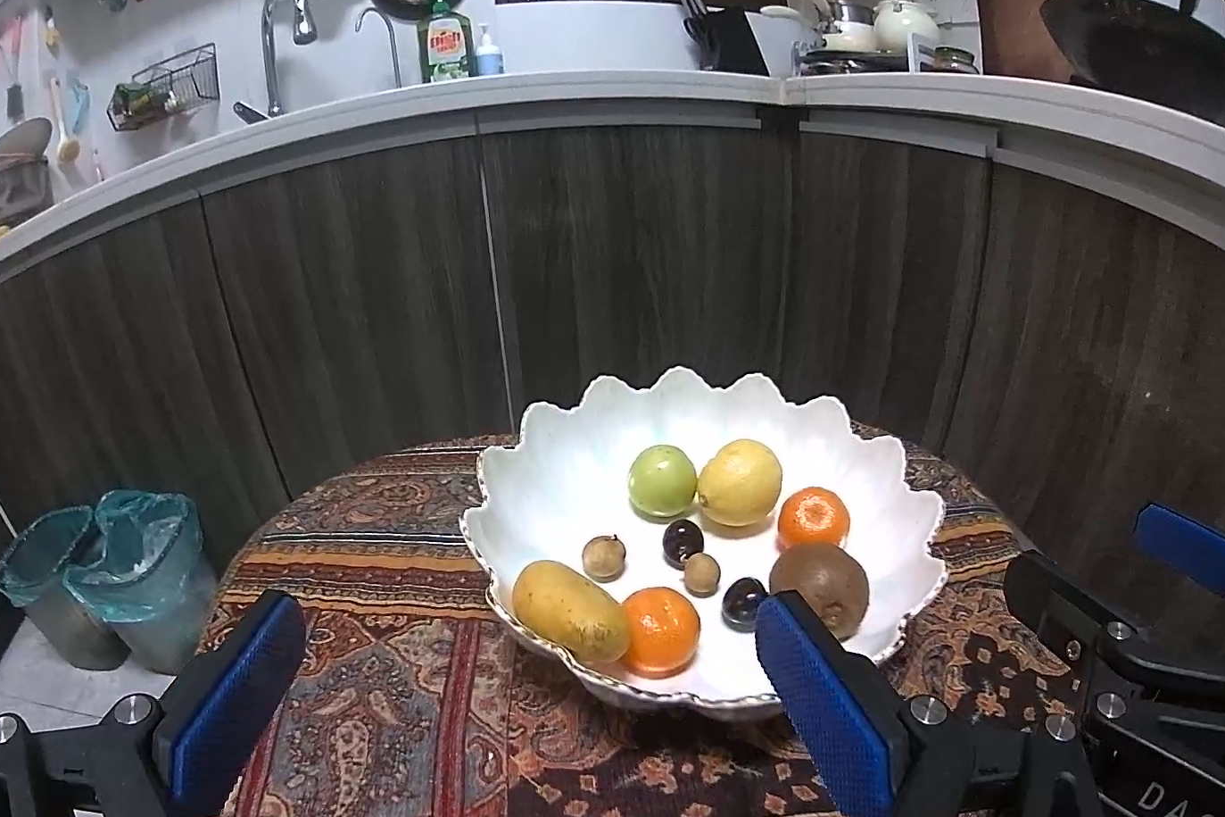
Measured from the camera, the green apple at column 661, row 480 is 0.35 m away.
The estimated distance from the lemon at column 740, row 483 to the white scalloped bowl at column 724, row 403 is 0.10 m.
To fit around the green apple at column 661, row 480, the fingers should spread 0.05 m.
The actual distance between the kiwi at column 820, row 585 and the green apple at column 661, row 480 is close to 0.13 m.
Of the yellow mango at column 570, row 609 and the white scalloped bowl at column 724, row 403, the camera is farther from the white scalloped bowl.
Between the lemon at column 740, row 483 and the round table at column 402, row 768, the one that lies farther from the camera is the lemon.
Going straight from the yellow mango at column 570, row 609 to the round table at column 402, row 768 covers 0.12 m.
